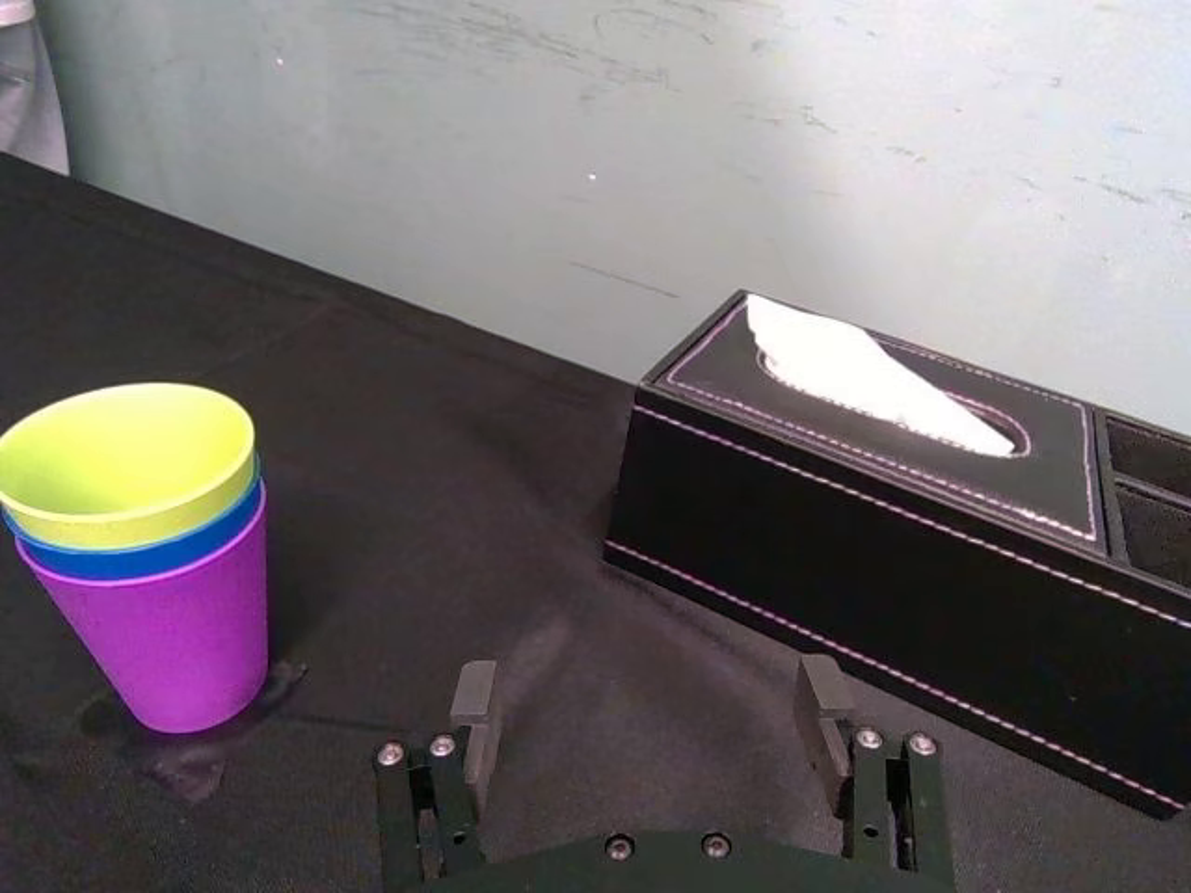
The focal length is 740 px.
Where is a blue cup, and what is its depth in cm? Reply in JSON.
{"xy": [151, 559], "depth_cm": 18.9}
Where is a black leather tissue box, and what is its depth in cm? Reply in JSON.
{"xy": [1007, 594], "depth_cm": 25.2}
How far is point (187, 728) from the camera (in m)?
0.24
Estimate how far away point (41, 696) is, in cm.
24.6
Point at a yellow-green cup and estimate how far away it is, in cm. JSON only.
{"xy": [121, 466], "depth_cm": 22.7}
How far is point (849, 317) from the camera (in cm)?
63.8
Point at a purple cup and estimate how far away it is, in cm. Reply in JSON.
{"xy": [179, 637], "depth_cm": 21.0}
